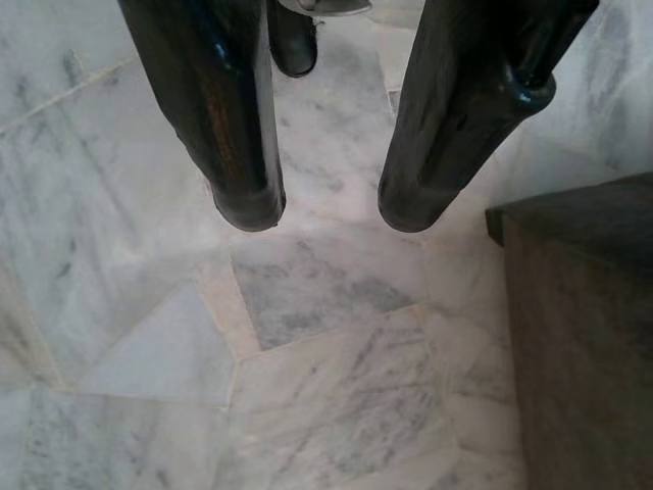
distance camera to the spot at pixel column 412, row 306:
71.5 centimeters.
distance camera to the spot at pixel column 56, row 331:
64.4 centimeters.
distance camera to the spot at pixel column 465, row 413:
78.8 centimeters.
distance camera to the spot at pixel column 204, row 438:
71.0 centimeters.
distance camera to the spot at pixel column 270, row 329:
68.4 centimeters.
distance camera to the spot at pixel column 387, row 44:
61.5 centimeters.
